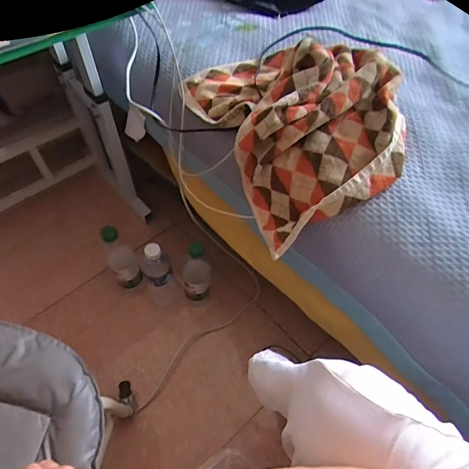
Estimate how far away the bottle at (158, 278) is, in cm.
82.7
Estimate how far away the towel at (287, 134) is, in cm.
58.5
